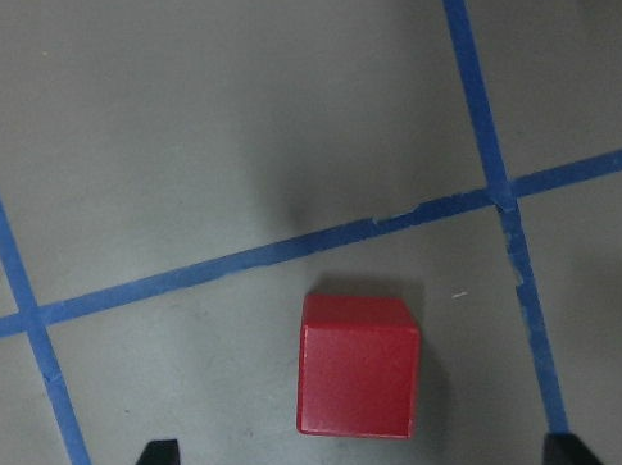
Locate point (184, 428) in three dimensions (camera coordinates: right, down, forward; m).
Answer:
(-0.064, 0.099, 0.298)

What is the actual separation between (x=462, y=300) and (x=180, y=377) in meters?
0.144

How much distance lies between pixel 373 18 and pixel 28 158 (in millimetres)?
174

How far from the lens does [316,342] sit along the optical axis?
23.9 centimetres

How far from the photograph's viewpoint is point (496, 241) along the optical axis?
0.284 meters

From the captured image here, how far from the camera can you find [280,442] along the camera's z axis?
0.299m

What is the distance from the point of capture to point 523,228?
0.928 feet

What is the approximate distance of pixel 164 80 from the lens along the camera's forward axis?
27.6 cm

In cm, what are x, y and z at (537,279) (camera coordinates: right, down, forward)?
(10.9, 2.3, 28.6)

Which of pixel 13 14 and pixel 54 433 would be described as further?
pixel 54 433

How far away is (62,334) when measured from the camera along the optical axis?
0.959 ft

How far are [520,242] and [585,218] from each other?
0.033 m

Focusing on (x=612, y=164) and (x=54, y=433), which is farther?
(x=54, y=433)

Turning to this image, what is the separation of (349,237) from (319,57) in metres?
0.085

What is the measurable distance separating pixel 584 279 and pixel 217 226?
0.178 m

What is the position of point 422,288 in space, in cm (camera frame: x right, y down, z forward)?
(5.4, 2.7, 28.7)

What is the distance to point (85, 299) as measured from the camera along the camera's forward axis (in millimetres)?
290

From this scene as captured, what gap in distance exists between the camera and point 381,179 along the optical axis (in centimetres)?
28.1

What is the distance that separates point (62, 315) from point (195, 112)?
0.391 ft

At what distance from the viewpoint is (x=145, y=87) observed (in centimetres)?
27.6
